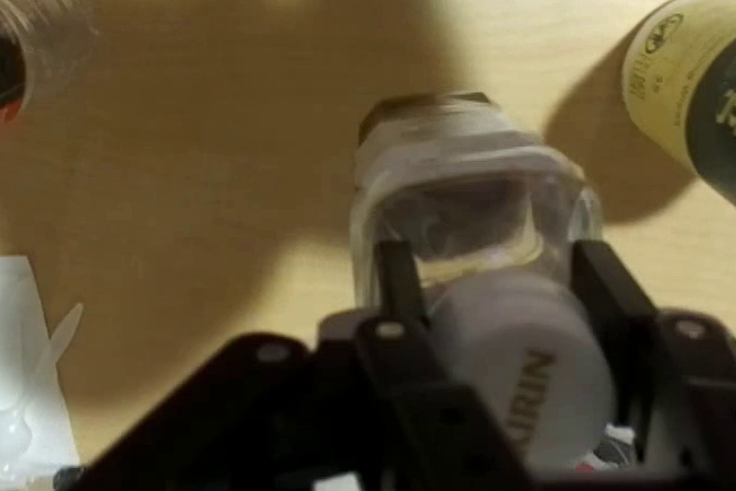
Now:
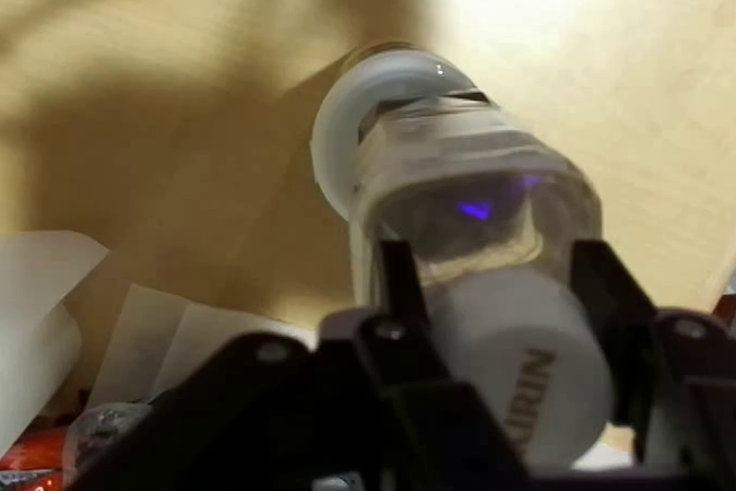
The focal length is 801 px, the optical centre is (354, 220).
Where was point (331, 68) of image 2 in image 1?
[602, 53]
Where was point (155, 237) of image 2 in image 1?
hidden
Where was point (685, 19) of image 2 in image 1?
out of view
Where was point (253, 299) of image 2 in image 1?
hidden
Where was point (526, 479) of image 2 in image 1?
on the gripper
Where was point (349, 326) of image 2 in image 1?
on the gripper
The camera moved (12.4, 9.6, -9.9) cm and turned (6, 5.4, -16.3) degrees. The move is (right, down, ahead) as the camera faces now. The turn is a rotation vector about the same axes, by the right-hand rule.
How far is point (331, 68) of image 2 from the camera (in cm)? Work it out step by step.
Same point in image 1: (602, 53)
Lens distortion: small
Without the rotation = (602, 53) rotated by (-6, -5.4, 16.3) degrees = (543, 204)
Parallax in x = 543 - 331 = 212 px
Pixels from centre = 543 - 354 = 189 px
Depth = (focal length * move right - pixels from centre * move ahead) / parallax = (801 * 12.4 - 189 * (-9.9)) / 212 = (9932.4 - (-1871.1)) / 212 = 11803.5 / 212 = 55.7 cm
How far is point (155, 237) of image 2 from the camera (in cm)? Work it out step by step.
Same point in image 1: hidden, so can't triangulate
Depth ~ 58.8 cm
